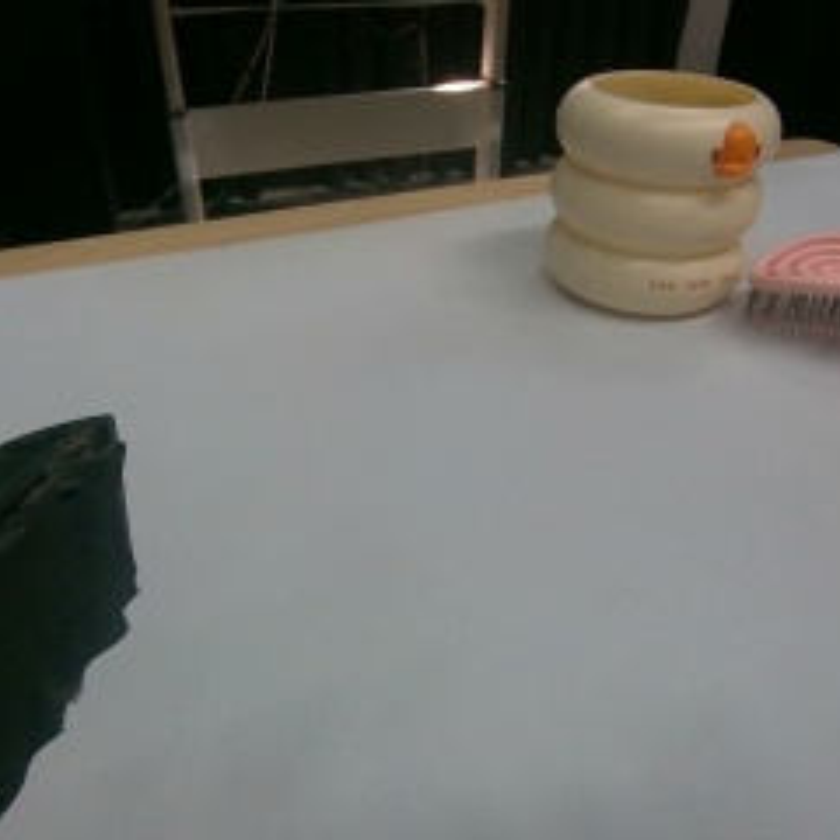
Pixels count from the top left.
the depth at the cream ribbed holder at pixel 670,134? 32.5 cm
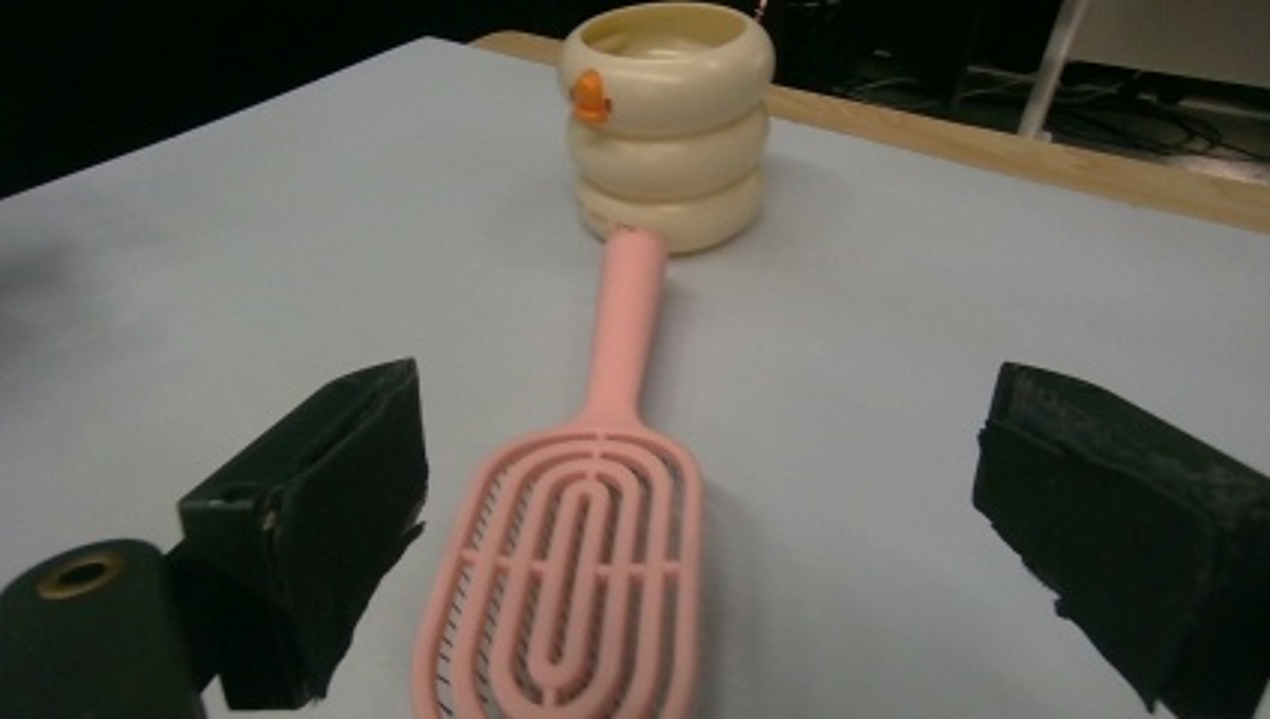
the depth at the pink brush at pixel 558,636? 17.0 cm
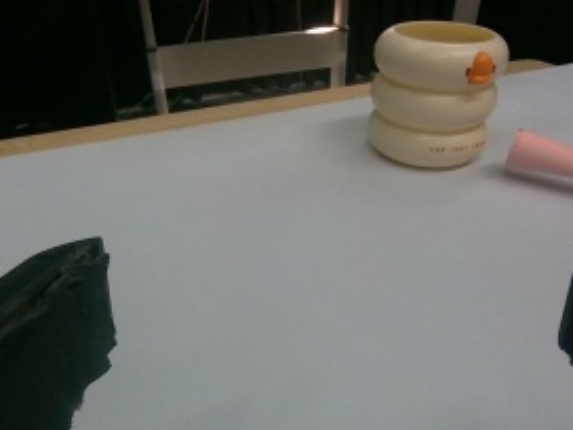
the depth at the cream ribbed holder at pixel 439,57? 32.9 cm
